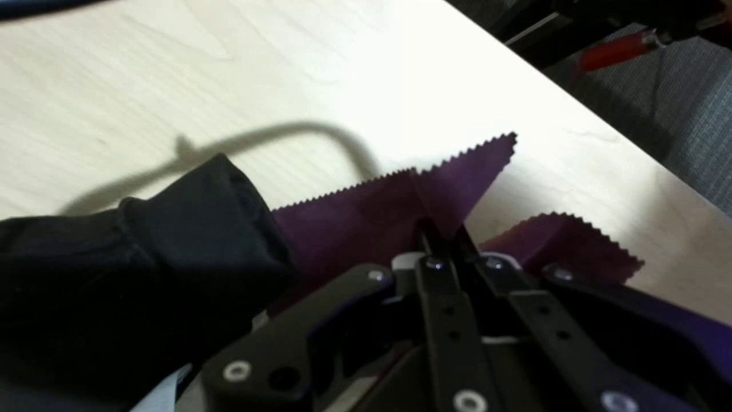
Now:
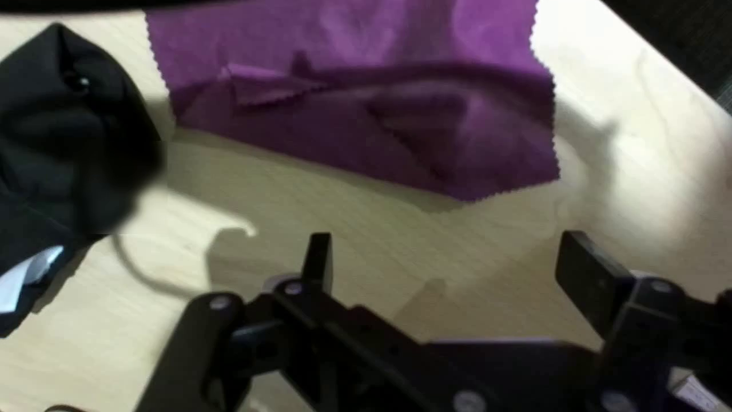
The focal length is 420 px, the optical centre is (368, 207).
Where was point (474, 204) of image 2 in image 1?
hidden
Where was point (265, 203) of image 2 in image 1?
hidden
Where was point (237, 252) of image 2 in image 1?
hidden
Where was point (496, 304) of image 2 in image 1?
hidden
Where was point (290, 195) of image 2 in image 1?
hidden
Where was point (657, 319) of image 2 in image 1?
on the gripper
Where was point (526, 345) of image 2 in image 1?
on the gripper
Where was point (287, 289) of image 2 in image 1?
on the gripper
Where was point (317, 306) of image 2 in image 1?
on the gripper
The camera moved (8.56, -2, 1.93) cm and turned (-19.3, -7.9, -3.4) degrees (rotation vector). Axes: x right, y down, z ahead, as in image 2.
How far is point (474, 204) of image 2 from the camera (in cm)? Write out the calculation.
Match in image 1: hidden, so can't triangulate
Estimated depth ≈ 20.6 cm
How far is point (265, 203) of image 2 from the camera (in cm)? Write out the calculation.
Match in image 1: hidden, so can't triangulate
Estimated depth ≈ 21.2 cm
